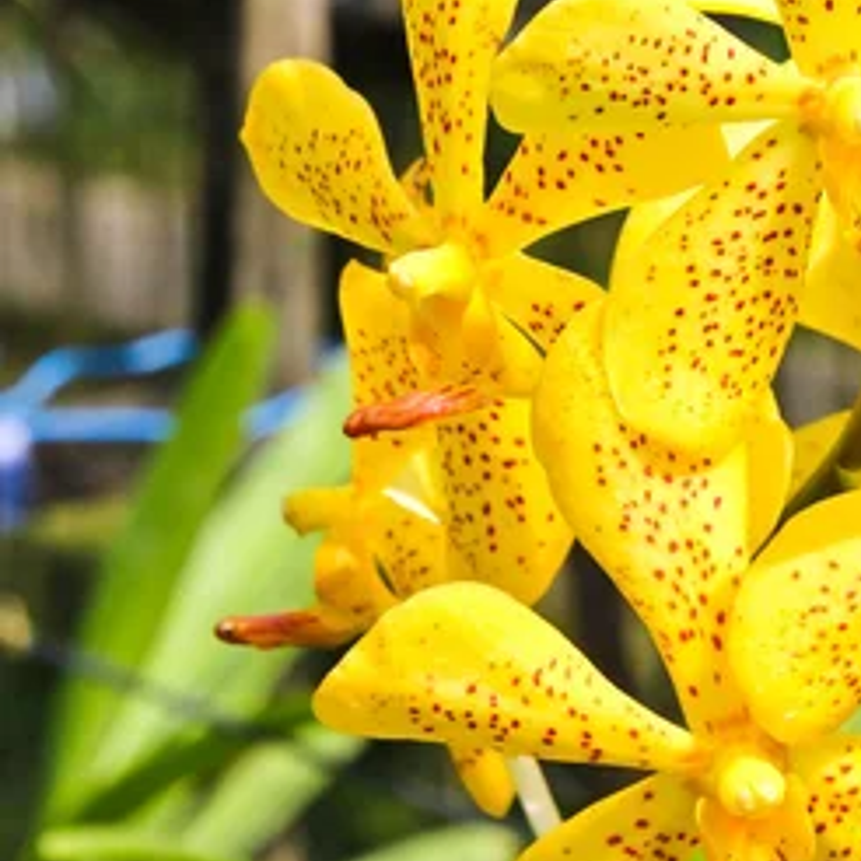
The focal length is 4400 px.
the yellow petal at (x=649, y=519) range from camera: 16.1 in
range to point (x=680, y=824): 16.4 in
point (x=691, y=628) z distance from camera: 16.2 in
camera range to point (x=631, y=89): 15.8 in
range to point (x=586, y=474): 16.0 in
